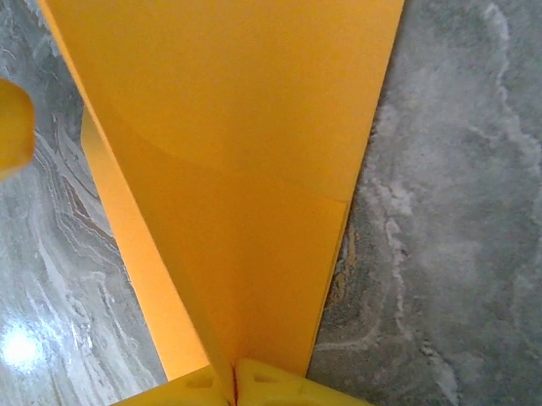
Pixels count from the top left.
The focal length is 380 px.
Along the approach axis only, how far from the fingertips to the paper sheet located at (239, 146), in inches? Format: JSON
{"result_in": 0.8}
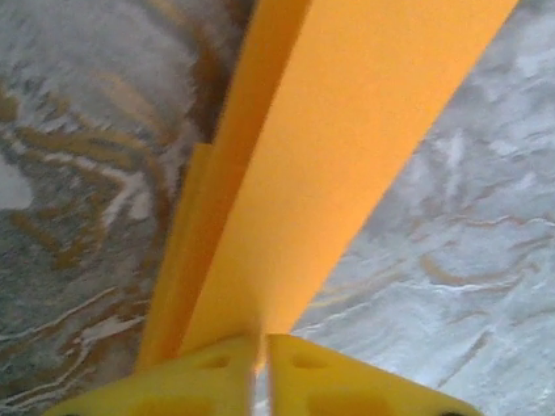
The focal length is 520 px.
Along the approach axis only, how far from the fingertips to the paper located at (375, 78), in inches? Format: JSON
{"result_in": 0.5}
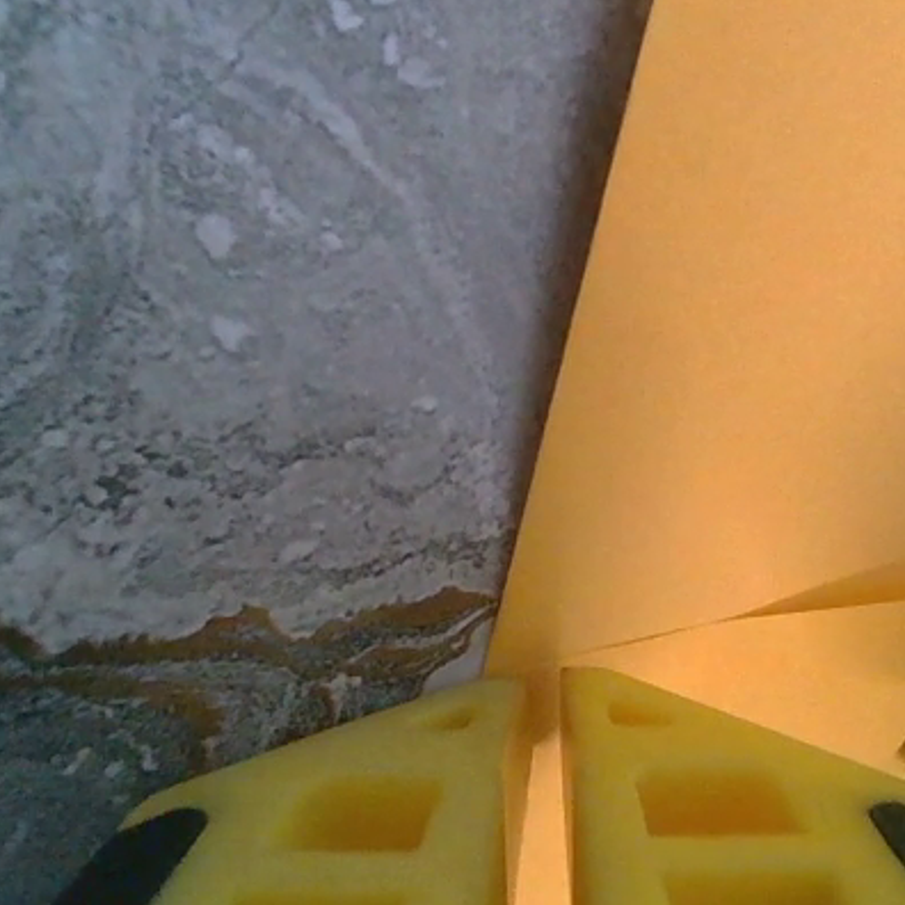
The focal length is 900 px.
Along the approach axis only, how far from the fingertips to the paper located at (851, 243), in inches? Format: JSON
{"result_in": 1.0}
